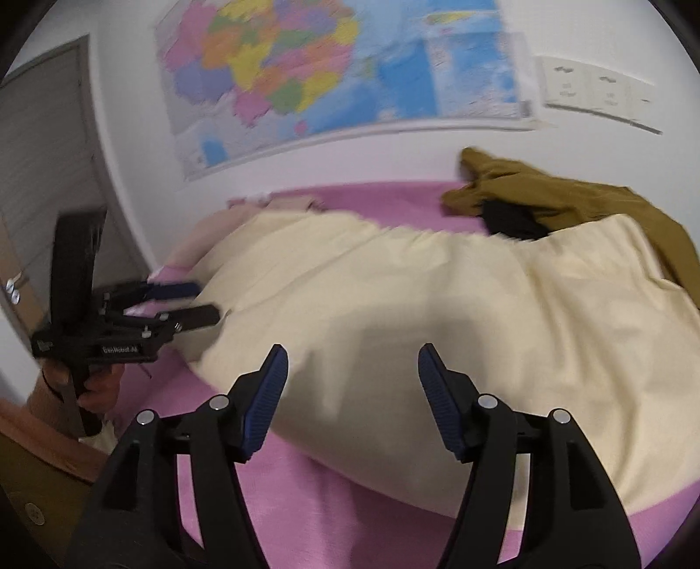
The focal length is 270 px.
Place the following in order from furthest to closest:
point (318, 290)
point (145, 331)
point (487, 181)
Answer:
1. point (487, 181)
2. point (318, 290)
3. point (145, 331)

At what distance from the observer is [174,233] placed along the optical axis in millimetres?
975

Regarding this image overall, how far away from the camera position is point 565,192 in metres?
0.251

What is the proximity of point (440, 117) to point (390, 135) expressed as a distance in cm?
10.0

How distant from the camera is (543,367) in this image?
12.0 cm

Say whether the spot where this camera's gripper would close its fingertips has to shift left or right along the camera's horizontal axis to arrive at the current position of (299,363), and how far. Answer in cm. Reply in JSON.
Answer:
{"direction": "left", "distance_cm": 3.4}

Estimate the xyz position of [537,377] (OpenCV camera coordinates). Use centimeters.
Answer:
(10.2, 5.4, 11.7)

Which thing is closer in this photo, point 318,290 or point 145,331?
point 145,331

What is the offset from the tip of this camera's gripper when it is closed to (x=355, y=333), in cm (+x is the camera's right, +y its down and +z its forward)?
(0.0, -0.4, 3.8)

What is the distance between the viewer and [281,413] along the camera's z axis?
0.451 ft

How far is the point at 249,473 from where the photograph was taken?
0.140 meters

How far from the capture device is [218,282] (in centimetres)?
25.2

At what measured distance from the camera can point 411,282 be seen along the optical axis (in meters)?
0.199

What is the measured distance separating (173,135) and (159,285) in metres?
0.763

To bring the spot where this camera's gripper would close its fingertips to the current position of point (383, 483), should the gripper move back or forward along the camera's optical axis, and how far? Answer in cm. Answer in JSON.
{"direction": "back", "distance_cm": 2.4}

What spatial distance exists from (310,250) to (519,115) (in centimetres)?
39.7

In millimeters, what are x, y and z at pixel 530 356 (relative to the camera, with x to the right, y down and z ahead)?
(103, 44, 128)

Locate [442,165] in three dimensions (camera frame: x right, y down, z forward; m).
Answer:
(0.158, -0.206, 0.430)

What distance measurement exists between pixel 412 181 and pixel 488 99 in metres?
0.214

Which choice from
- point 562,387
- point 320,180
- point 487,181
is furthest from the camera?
point 320,180

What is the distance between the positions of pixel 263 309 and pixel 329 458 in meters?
0.123

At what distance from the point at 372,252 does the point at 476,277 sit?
96 mm

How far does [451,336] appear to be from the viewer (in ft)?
0.496

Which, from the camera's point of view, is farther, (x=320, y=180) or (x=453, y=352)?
(x=320, y=180)

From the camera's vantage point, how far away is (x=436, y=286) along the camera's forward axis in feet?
0.613

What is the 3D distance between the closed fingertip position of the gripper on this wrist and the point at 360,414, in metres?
0.032

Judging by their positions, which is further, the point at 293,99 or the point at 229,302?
the point at 293,99
